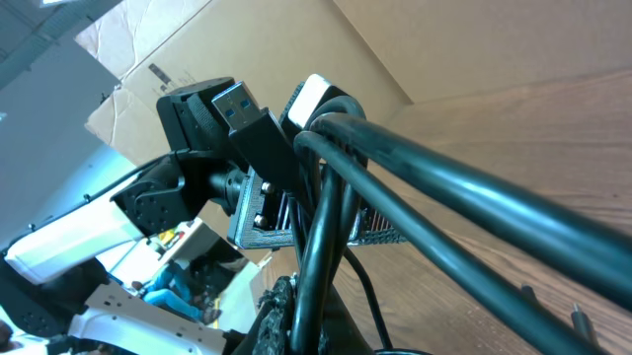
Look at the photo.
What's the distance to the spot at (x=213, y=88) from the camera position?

269 mm.

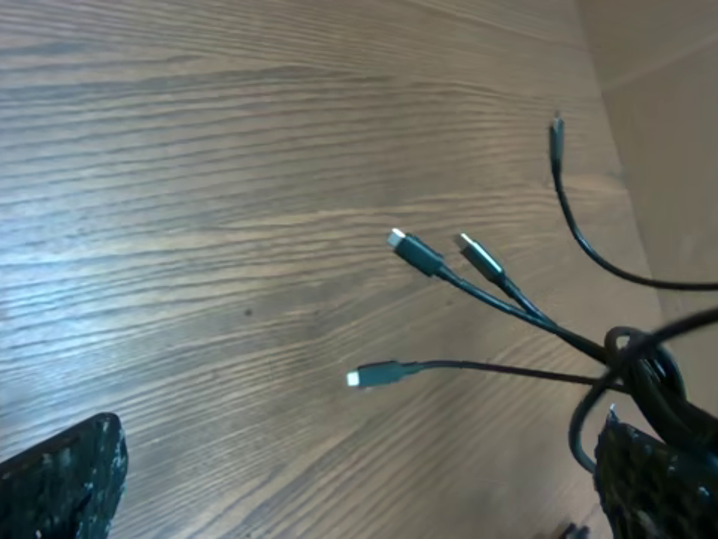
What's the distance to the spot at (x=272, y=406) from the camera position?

324 mm.

